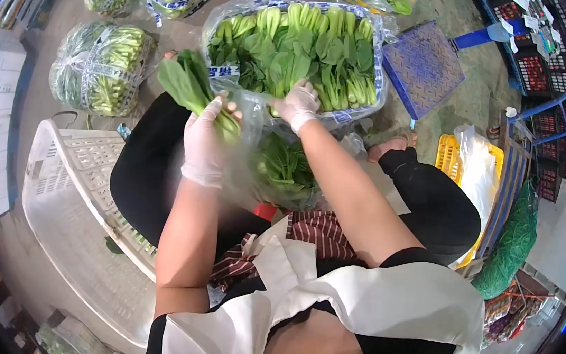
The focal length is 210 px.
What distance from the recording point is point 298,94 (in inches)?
18.21

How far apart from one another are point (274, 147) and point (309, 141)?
4.88 inches

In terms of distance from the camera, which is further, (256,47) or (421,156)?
(421,156)

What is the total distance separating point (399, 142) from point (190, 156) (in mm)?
671

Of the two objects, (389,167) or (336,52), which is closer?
(336,52)

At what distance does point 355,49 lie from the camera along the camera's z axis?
1.635 feet

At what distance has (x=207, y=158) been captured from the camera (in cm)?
29.3

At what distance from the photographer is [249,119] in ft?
1.22

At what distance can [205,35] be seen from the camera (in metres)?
0.45

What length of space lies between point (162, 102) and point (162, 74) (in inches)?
3.78

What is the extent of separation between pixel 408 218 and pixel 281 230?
38.2 centimetres

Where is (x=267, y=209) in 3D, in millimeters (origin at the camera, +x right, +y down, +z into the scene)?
(-51, 109, 699)

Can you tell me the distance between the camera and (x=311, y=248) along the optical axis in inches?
13.21

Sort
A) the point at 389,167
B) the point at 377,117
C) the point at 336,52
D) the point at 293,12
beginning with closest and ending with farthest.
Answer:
the point at 293,12, the point at 336,52, the point at 389,167, the point at 377,117

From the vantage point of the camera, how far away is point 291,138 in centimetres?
54.0

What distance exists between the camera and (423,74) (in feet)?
1.95

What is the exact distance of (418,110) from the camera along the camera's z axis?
63.8 centimetres

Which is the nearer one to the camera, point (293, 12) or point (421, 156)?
point (293, 12)

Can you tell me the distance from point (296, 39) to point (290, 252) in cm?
47.7

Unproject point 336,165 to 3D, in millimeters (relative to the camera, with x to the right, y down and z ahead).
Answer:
(94, -20, 364)

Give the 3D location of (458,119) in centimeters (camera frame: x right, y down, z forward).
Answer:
(84.9, -25.9, 73.5)

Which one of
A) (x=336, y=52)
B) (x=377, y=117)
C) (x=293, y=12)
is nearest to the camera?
(x=293, y=12)

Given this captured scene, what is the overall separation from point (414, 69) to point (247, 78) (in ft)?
1.94
